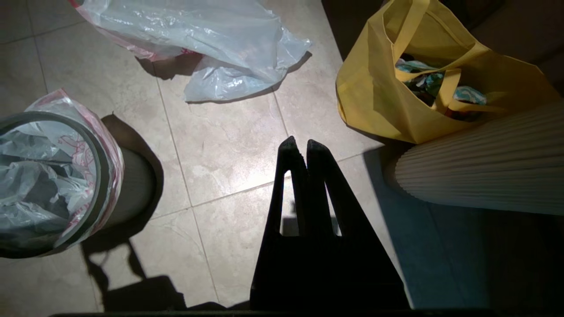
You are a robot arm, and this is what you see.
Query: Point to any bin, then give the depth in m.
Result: [100, 167], 0.500 metres
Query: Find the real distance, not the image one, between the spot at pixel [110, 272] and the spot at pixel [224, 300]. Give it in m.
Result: around 0.308 metres
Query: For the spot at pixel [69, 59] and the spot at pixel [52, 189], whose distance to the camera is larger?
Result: the spot at pixel [69, 59]
